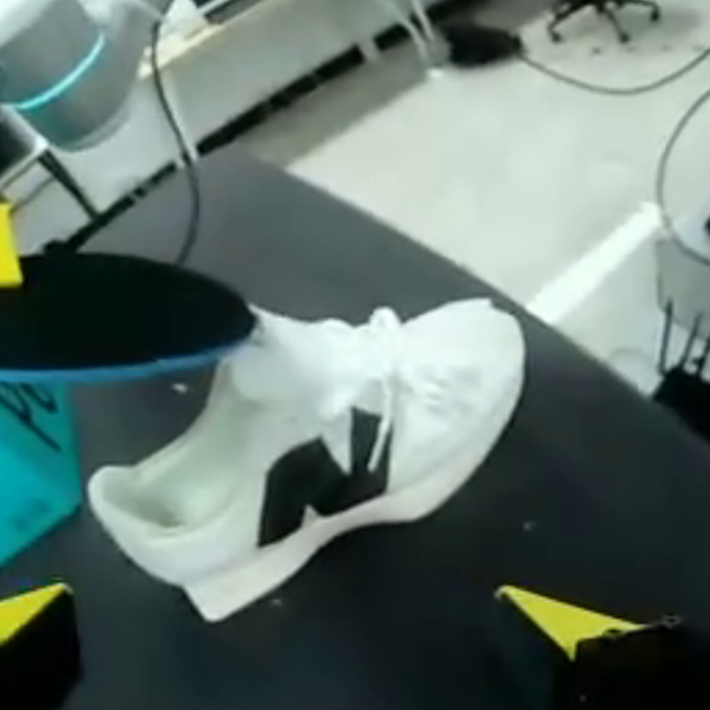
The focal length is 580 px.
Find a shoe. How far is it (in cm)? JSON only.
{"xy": [335, 429], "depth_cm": 32.8}
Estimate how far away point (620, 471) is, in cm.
30.5
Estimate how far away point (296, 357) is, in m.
0.313
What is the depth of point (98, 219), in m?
3.104
